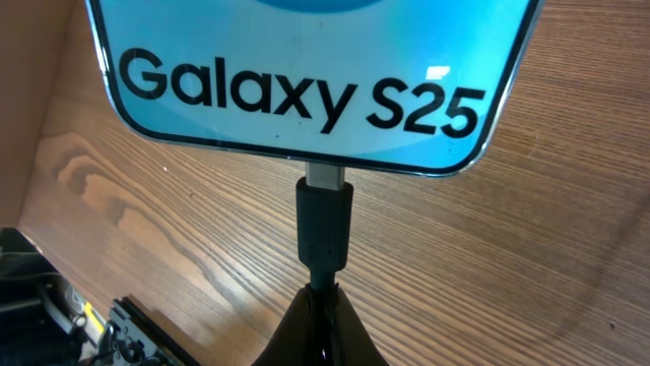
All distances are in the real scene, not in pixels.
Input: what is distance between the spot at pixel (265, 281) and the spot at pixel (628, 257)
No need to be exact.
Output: It's about 314 millimetres.
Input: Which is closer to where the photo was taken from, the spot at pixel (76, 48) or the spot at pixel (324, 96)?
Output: The spot at pixel (324, 96) is closer to the camera.
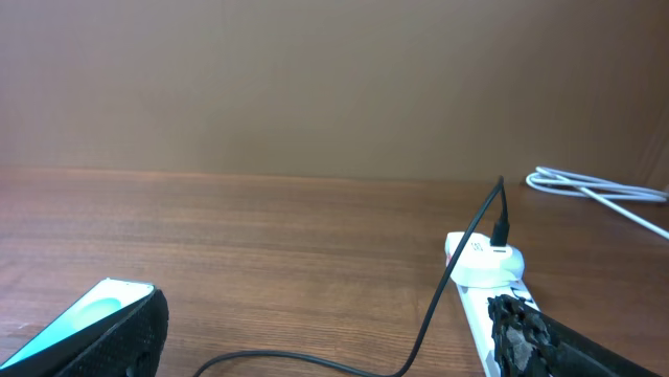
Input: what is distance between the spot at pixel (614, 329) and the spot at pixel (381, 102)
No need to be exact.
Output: It's about 427 millimetres.
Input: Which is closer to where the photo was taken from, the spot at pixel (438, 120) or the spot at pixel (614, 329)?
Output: The spot at pixel (614, 329) is closer to the camera.
